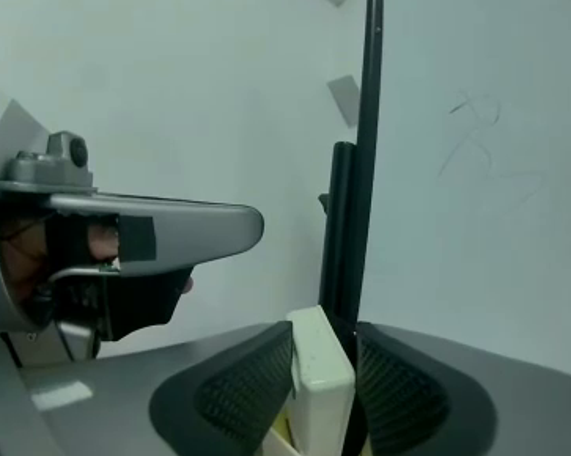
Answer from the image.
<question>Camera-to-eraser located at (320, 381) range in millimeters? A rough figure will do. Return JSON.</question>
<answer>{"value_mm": 97}</answer>
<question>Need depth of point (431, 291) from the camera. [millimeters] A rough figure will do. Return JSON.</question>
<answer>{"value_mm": 143}</answer>
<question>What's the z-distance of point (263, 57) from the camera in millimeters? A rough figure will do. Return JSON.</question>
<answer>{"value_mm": 766}</answer>
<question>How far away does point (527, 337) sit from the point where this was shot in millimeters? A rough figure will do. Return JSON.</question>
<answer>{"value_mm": 92}</answer>
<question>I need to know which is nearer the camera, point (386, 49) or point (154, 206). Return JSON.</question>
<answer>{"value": "point (154, 206)"}</answer>
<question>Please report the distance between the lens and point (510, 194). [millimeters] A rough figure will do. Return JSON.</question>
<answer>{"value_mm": 101}</answer>
